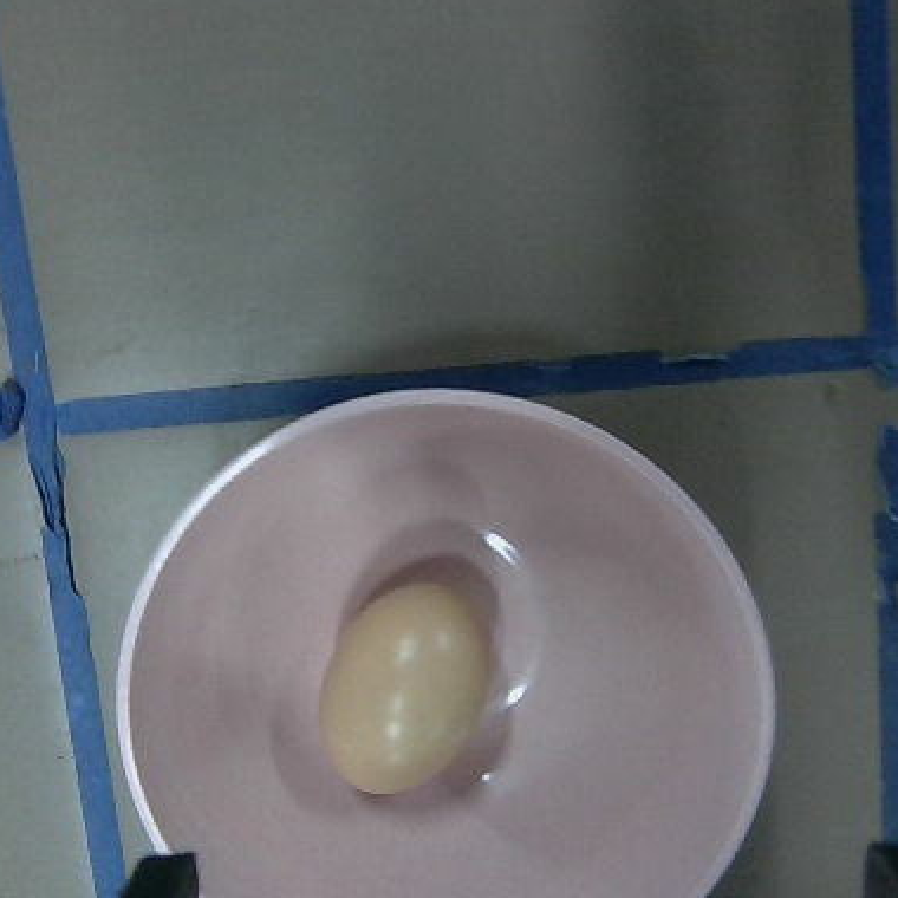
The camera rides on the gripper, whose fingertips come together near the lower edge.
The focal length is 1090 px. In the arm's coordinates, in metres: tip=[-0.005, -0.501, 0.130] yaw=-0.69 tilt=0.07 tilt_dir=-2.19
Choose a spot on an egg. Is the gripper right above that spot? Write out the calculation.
Egg: pixel (410, 672)
Spot straight below the gripper: (485, 632)
Offset right in the image ≈ -0.020 m
Offset up in the image ≈ -0.006 m
Image right, in the arm's axes = (cos(yaw), sin(yaw)) = (cos(-0.69), sin(-0.69)) = (0.771, -0.637)
Image up, in the arm's axes = (-sin(yaw), cos(yaw)) = (0.637, 0.771)
Move = offset right × image right + offset up × image up = -0.020 × (0.771, -0.637) + (-0.006) × (0.637, 0.771) = (-0.019, 0.008) m
New position = tip + move = (-0.005, -0.501) + (-0.019, 0.008) = (-0.024, -0.493) m
Length of the move = √((-0.019)² + 0.008²) = 0.021 m
Lined up (within 0.02 m)? 0.021 ≥ 0.02, so no
